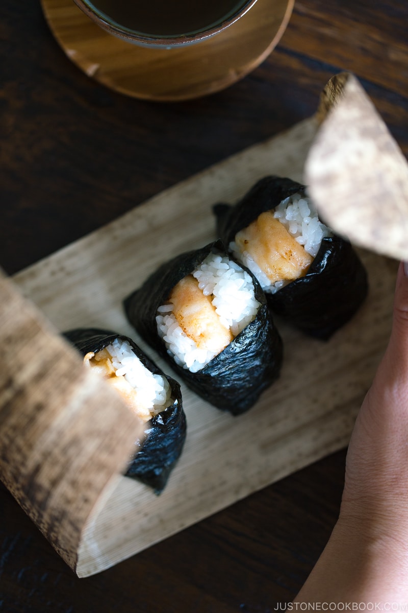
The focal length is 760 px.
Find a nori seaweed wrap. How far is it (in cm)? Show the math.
Location: (235, 357)
Opposite edges: (152, 274), (263, 389)
Span in the image = sqrt((263 - 152)**2 + (389 - 274)**2) = 160 px
Real span ~ 7.9 cm
Depth = focal length * real span / span in the image = 760 * 7.9 / 160 = 37.5 cm
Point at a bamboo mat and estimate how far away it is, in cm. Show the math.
Location: (212, 434)
Opposite edges: (206, 170), (215, 511)
Span in the image = sqrt((215 - 206)**2 + (511 - 170)**2) = 341 px
Real span ~ 18.2 cm
Depth = focal length * real span / span in the image = 760 * 18.2 / 341 = 40.6 cm
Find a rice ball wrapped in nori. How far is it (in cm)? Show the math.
Location: (209, 327)
Opposite edges: (163, 264), (260, 393)
Span in the image = sqrt((260 - 163)**2 + (393 - 264)**2) = 161 px
Real span ~ 7.7 cm
Depth = focal length * real span / span in the image = 760 * 7.7 / 161 = 36.3 cm
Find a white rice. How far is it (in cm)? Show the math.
Location: (224, 303)
Opposite edges: (173, 357), (241, 269)
Span in the image = sqrt((241 - 173)**2 + (357 - 269)**2) = 111 px
Real span ~ 5.3 cm
Depth = focal length * real span / span in the image = 760 * 5.3 / 111 = 36.3 cm
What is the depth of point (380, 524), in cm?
35.7
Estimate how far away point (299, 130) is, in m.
0.416
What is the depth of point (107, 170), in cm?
41.7
